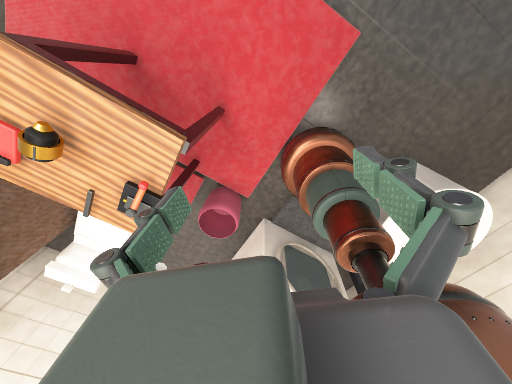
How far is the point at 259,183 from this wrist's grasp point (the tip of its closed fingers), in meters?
1.485

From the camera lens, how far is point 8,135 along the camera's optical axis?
67.5cm

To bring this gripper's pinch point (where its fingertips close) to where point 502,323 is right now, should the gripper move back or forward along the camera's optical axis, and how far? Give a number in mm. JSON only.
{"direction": "forward", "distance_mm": 207}

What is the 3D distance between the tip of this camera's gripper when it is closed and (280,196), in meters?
1.547

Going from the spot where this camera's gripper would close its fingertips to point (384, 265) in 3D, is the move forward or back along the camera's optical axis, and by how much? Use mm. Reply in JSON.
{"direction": "forward", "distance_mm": 492}

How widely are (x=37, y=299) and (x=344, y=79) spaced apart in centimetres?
294.1

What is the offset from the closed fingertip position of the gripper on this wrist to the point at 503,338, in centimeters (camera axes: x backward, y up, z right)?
(-18.0, -25.4, 40.7)

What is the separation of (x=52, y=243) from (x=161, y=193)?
2175 millimetres

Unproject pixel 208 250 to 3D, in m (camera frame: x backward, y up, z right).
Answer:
(-2.047, -0.570, -0.463)

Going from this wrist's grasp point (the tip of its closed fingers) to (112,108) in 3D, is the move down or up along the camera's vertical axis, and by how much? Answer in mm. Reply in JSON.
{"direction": "up", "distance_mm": 249}

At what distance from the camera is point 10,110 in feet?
2.183

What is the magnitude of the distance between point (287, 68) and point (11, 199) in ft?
5.288

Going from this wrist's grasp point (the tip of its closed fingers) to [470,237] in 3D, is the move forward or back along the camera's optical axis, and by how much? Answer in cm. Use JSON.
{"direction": "back", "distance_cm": 8.7}

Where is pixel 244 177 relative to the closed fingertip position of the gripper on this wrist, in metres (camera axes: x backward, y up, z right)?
(-1.433, 0.102, -0.095)

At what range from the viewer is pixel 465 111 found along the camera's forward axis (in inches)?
52.50

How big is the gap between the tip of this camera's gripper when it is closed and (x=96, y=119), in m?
0.747

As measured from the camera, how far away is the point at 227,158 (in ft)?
5.033

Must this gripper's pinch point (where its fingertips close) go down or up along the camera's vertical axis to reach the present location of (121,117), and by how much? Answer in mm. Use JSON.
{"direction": "up", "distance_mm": 226}

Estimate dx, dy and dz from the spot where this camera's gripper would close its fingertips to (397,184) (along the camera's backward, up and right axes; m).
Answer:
(0.067, -0.005, 0.063)

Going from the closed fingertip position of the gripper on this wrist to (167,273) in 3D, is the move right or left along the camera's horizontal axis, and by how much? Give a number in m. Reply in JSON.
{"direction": "left", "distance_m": 0.022}
